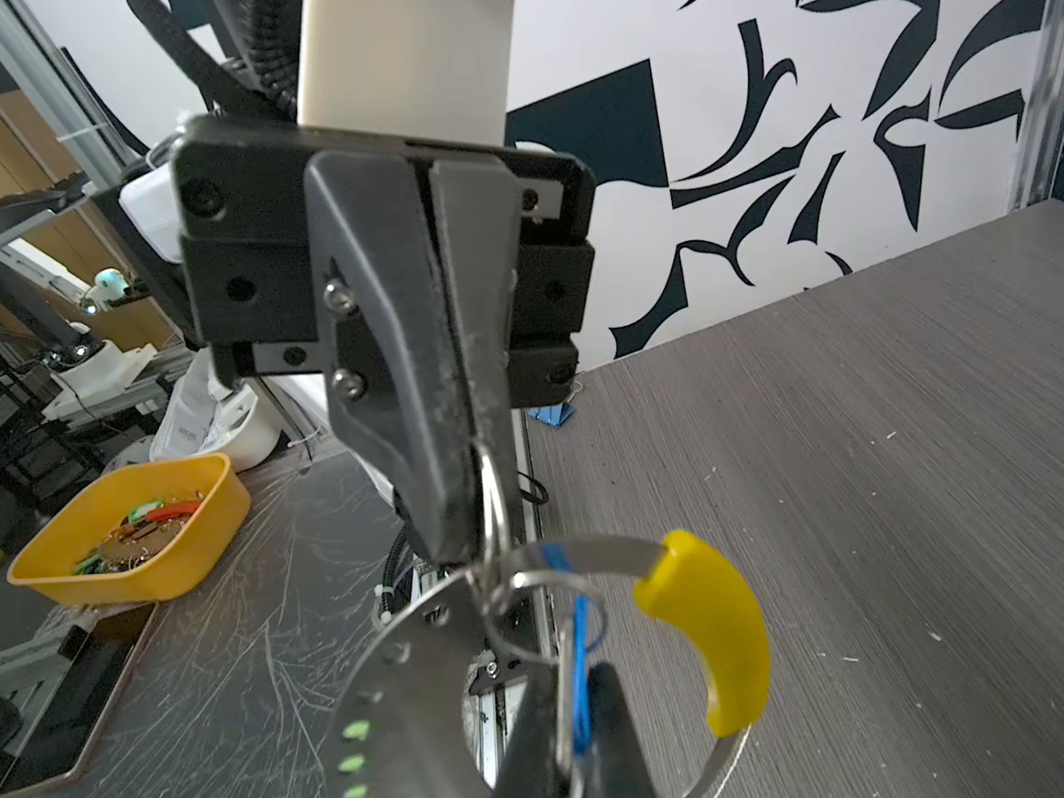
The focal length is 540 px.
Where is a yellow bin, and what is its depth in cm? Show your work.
Pixel: (168, 575)
Opposite edges: (21, 551), (243, 518)
Apparent span = √((243 − 21)² + (551 − 518)²) = 224 px
True span ≈ 25.4 cm
Distance from the camera = focal length × true span / apparent span = 540 × 25.4 / 224 = 61.2 cm
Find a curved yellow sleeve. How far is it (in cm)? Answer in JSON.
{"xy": [736, 660], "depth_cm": 11.3}
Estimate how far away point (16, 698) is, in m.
0.546
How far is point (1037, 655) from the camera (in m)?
0.339
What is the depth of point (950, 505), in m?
0.426
